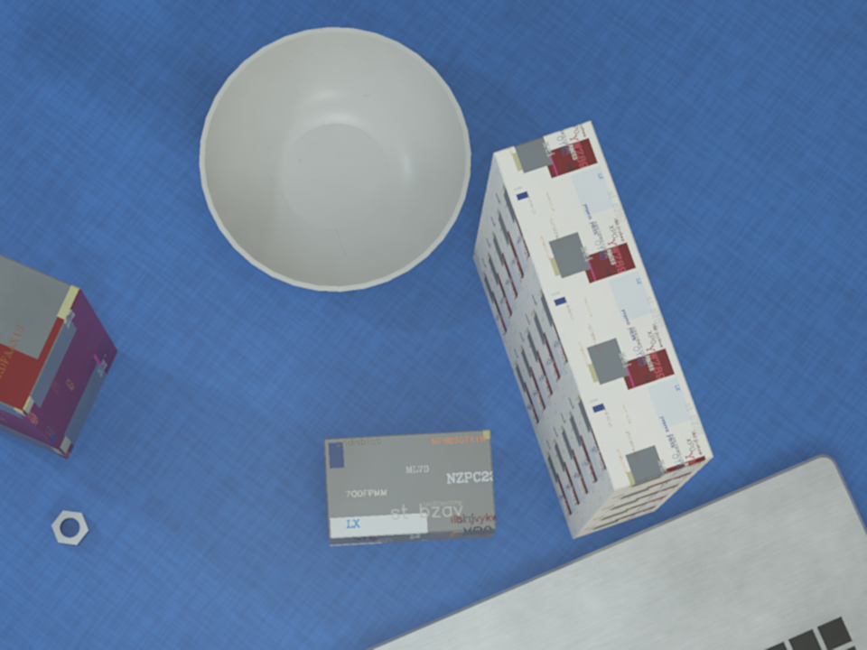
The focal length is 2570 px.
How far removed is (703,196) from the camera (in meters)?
1.59

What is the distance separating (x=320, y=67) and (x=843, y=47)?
12.96 inches

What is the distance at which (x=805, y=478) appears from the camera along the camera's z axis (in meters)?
1.55

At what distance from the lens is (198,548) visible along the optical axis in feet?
5.08

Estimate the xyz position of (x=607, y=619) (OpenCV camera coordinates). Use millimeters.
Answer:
(104, 176, 1535)

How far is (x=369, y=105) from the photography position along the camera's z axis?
158.8 centimetres

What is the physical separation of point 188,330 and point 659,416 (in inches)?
15.15

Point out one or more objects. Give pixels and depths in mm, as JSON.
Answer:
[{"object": "nut", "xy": [62, 520], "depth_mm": 1539}]

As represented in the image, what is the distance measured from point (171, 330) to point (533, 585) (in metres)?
0.27

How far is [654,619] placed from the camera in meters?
1.53

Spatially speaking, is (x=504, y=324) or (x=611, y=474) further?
(x=504, y=324)

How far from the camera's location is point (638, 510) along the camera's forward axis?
150.4 centimetres

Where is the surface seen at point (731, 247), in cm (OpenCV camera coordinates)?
(18.4, -4.8, 158.8)

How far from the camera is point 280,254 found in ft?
5.11

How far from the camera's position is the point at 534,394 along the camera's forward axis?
4.918 ft

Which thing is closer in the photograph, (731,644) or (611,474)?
(611,474)

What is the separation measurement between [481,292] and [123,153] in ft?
0.78
